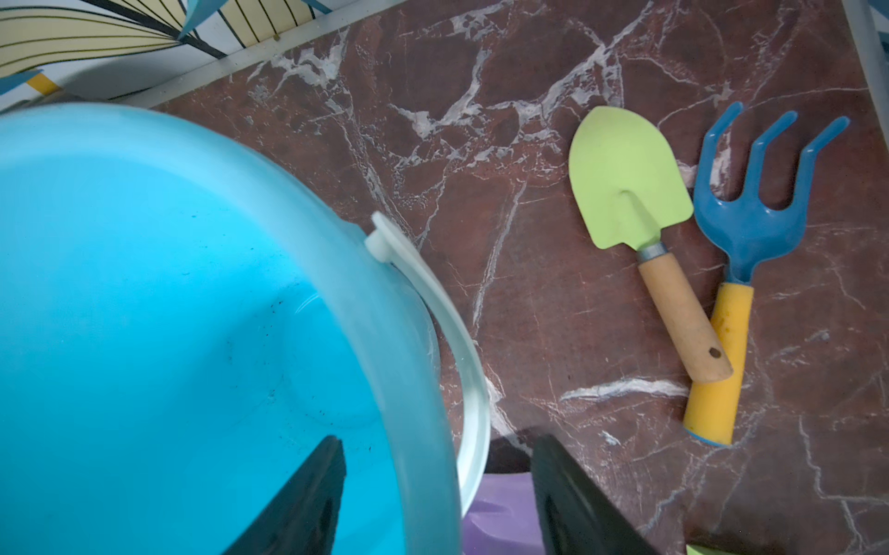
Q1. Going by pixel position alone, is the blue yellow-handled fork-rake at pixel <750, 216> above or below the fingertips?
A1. above

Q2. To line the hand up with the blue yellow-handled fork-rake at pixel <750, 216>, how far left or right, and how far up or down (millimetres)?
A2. 219 to the right, then 24 up

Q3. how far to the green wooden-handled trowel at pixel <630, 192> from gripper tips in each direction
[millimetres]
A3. 141 to the right, then 35 up, then 170 forward

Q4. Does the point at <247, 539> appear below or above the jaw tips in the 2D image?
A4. below

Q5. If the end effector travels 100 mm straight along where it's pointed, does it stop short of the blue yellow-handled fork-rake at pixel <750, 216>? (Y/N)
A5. Y

